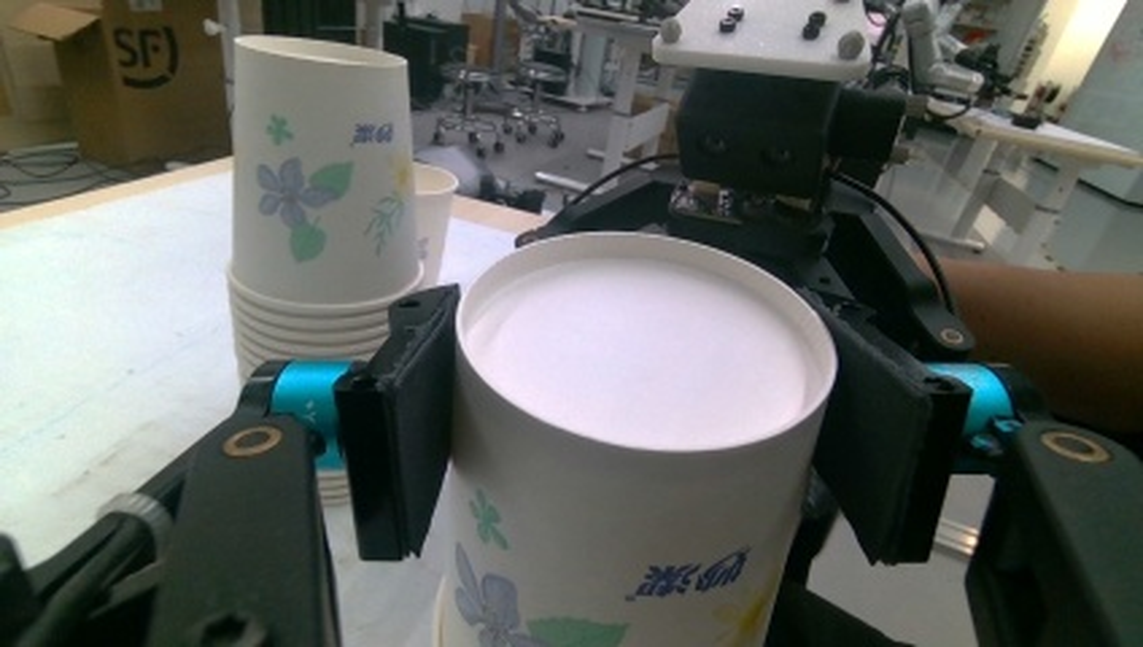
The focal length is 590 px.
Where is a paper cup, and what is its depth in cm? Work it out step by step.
Pixel: (648, 365)
Opposite edges: (454, 440), (815, 440)
Span in pixels = 815 - 454 = 361 px
Physical span ~ 4.6 cm
Depth = focal length * physical span / span in pixels = 590 * 4.6 / 361 = 7.5 cm
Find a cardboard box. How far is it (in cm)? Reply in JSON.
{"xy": [136, 52], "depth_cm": 199.4}
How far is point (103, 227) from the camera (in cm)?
42.5
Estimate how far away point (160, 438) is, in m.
0.262
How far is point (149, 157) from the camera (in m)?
2.148
